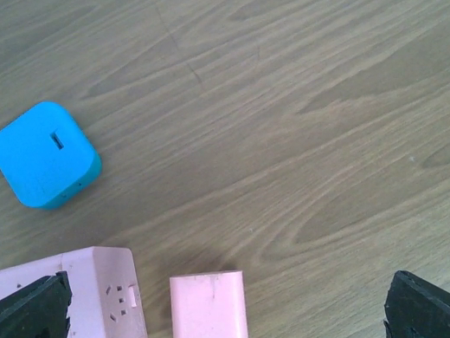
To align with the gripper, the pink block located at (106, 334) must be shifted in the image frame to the right.
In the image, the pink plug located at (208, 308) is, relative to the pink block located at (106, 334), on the right.
